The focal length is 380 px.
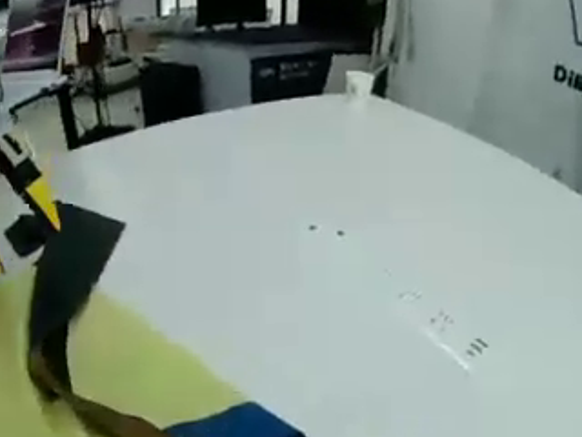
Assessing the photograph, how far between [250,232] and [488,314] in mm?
282

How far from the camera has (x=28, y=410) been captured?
0.218m

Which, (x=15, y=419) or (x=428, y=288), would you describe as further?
(x=428, y=288)

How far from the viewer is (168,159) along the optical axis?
1.990 feet

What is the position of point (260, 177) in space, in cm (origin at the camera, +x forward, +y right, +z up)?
(56.5, -4.3, 6.1)

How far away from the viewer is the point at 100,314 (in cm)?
31.2

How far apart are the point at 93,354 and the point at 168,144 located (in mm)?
460

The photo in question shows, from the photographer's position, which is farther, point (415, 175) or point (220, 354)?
point (415, 175)

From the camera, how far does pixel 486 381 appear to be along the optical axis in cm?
28.7

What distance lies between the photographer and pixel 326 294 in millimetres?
367

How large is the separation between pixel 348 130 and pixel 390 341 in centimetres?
54.8

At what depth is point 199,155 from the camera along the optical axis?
624mm

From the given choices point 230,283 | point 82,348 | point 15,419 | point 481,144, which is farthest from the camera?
point 481,144

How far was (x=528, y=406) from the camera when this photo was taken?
263 millimetres

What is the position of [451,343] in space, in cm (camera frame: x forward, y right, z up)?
(32.4, 15.2, -11.1)

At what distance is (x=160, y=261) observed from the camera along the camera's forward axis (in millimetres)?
388

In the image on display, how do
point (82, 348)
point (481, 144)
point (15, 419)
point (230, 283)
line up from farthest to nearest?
point (481, 144), point (230, 283), point (82, 348), point (15, 419)

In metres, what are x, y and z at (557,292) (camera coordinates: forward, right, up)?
(0.402, 0.343, -0.079)

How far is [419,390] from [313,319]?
0.372 feet

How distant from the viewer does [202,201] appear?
499 millimetres

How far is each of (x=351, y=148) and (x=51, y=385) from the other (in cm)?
60.3

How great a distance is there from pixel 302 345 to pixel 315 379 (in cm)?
3.6

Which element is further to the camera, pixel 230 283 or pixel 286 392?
pixel 230 283
